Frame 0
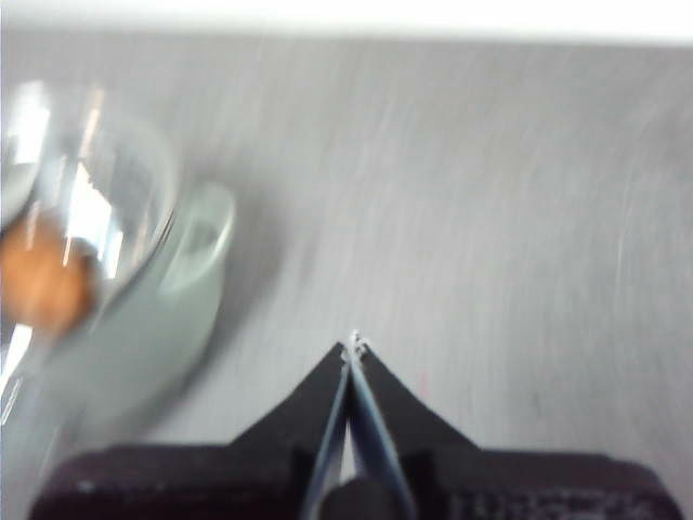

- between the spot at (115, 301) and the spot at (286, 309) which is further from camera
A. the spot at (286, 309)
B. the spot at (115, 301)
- A. the spot at (286, 309)
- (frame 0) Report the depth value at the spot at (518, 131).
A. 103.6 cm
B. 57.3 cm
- B. 57.3 cm
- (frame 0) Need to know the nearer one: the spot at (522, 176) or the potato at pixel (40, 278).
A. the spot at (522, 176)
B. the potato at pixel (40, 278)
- B. the potato at pixel (40, 278)
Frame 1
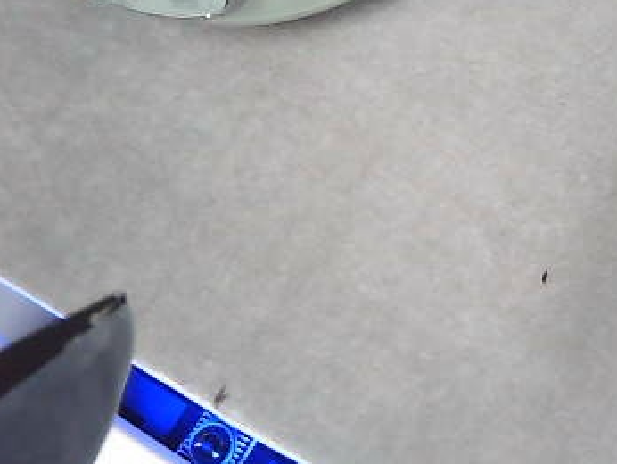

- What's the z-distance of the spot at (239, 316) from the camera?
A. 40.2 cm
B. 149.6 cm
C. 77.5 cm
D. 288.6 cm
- A. 40.2 cm
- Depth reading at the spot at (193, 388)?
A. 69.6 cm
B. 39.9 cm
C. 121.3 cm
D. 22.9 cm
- B. 39.9 cm
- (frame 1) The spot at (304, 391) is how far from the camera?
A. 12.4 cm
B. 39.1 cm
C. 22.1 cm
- B. 39.1 cm
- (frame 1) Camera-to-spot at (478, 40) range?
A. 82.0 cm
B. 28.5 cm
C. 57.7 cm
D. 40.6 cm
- D. 40.6 cm
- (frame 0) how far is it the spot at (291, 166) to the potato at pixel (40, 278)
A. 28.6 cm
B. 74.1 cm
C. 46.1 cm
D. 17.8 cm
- A. 28.6 cm
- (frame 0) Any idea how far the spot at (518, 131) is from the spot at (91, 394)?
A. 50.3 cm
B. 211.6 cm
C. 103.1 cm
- A. 50.3 cm
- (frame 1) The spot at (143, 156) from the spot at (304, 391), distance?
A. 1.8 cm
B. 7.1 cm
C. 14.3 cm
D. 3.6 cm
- C. 14.3 cm
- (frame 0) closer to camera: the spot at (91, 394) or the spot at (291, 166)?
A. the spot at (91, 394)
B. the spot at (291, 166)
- A. the spot at (91, 394)
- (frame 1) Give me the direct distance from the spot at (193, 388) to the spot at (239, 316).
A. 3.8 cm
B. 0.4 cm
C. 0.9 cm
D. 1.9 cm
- A. 3.8 cm
